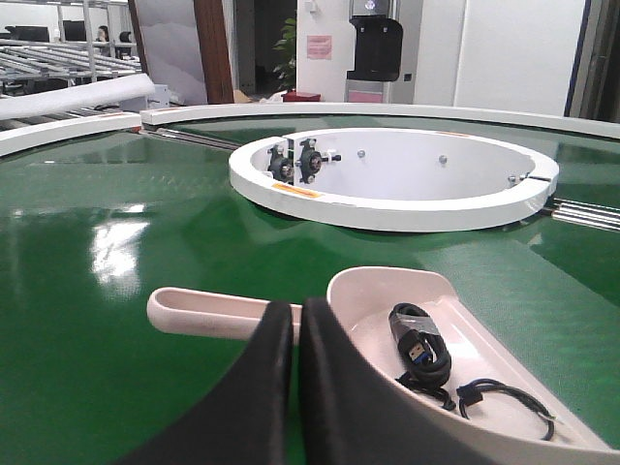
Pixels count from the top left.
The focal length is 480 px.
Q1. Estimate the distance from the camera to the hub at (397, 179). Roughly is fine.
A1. Seen from the camera, the hub at (397, 179) lies at a depth of 116 cm.

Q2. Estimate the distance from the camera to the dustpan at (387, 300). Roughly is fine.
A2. Seen from the camera, the dustpan at (387, 300) lies at a depth of 45 cm.

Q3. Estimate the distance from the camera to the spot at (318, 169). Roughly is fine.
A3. Seen from the camera, the spot at (318, 169) lies at a depth of 111 cm.

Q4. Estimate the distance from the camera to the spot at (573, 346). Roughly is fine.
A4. Seen from the camera, the spot at (573, 346) lies at a depth of 41 cm.

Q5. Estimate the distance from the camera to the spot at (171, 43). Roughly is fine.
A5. Seen from the camera, the spot at (171, 43) lies at a depth of 197 cm.

